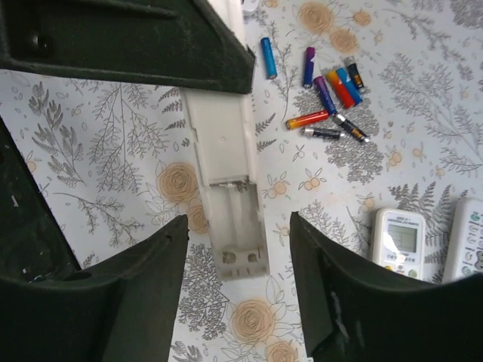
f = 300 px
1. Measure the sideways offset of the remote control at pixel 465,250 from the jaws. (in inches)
8.5 in to the right, approximately.
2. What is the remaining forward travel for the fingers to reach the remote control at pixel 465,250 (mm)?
Approximately 52 mm.
